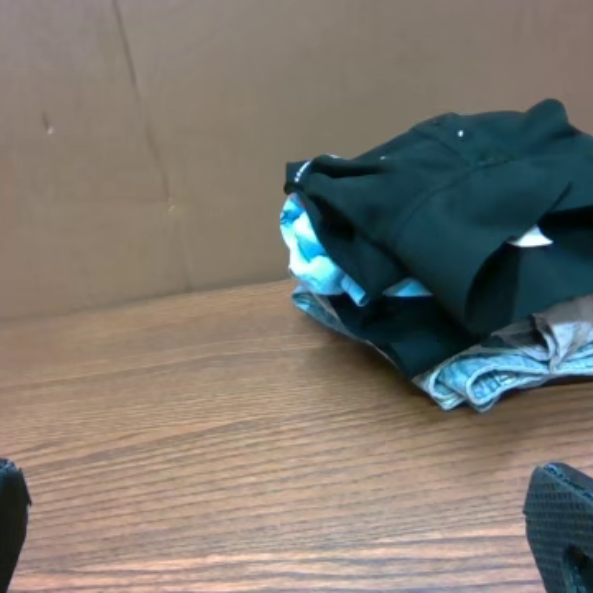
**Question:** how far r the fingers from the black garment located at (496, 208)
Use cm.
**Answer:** 28.3 cm

